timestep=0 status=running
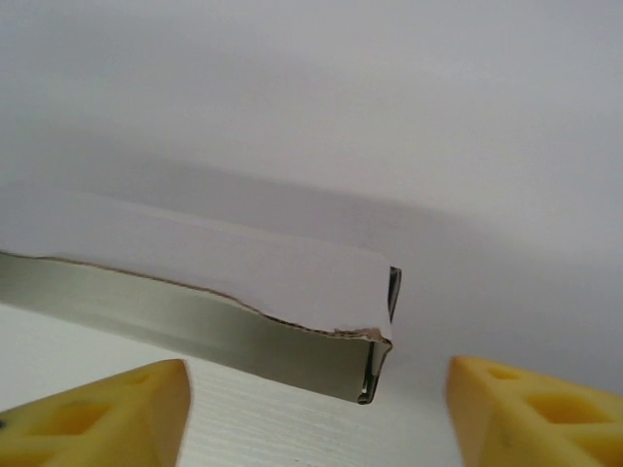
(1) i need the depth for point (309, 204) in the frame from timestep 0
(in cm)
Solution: 24
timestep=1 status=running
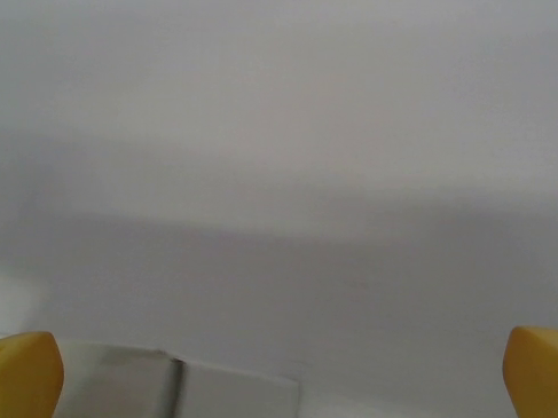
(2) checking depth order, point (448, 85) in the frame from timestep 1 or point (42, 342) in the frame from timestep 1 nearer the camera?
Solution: point (42, 342) in the frame from timestep 1
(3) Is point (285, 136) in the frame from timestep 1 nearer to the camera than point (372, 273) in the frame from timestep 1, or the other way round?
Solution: point (372, 273) in the frame from timestep 1
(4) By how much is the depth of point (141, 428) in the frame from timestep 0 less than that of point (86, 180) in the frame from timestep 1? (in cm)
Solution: 19
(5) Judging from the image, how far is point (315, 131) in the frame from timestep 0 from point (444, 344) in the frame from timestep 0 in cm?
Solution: 15
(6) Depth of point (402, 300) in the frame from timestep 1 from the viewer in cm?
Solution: 19
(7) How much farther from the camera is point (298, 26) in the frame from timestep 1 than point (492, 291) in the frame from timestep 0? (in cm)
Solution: 6
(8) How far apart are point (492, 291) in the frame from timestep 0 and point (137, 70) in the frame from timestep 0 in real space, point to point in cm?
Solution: 29
